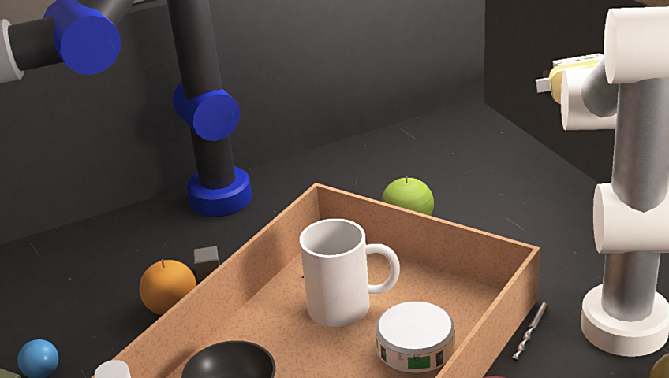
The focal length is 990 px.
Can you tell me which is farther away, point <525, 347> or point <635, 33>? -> point <525, 347>
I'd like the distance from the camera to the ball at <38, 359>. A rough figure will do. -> roughly 1.06 m
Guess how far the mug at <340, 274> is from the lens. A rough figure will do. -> roughly 1.07 m
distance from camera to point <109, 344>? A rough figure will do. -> roughly 1.12 m
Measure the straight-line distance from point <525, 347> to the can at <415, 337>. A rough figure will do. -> roughly 0.12 m
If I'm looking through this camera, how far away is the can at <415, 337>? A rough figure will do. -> roughly 1.04 m
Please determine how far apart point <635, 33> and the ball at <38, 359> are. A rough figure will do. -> roughly 0.69 m
